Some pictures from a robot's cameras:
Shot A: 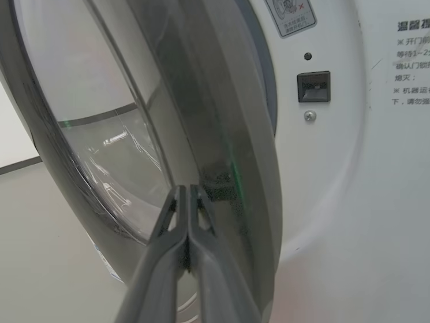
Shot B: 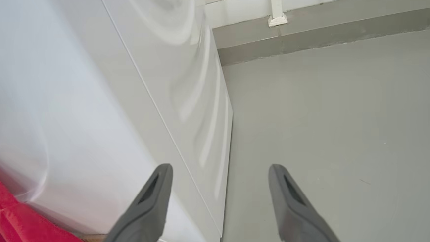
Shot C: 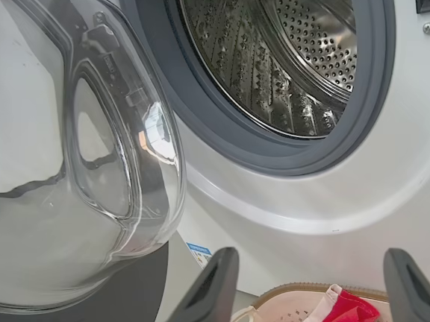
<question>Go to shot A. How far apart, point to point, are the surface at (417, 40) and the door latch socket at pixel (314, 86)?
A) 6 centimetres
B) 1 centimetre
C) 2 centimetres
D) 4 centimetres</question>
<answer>A</answer>
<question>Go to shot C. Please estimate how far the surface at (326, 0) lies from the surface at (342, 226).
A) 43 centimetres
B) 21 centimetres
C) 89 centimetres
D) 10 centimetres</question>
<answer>A</answer>
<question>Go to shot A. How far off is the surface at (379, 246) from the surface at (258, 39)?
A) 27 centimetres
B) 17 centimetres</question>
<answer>B</answer>
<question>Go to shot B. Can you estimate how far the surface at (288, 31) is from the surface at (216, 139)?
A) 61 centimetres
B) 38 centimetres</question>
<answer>A</answer>
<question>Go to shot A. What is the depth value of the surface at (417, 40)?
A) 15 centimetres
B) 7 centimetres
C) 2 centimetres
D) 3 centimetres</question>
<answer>A</answer>
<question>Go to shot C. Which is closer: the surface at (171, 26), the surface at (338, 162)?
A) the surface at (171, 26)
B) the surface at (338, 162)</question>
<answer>B</answer>
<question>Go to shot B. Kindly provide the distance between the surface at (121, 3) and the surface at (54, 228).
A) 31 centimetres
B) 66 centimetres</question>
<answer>A</answer>
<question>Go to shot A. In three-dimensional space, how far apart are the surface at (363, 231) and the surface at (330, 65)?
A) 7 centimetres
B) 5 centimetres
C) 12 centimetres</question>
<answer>C</answer>
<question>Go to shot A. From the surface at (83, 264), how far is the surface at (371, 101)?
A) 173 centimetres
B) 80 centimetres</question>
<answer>B</answer>
